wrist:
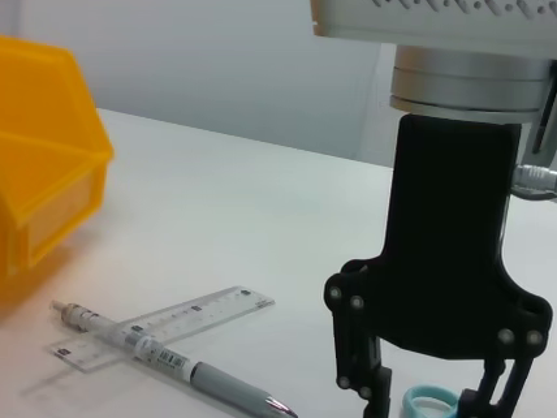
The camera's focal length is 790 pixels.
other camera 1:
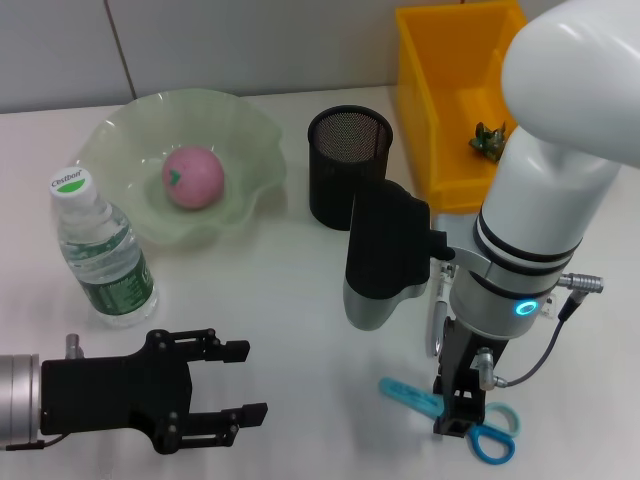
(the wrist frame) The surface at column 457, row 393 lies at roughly 43cm from the camera.
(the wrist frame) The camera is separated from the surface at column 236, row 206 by 64cm.
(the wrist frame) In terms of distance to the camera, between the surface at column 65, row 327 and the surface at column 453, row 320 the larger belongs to the surface at column 65, row 327.
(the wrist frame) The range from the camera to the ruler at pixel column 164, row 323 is 43cm.
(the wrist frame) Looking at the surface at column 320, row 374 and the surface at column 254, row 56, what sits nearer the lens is the surface at column 320, row 374.
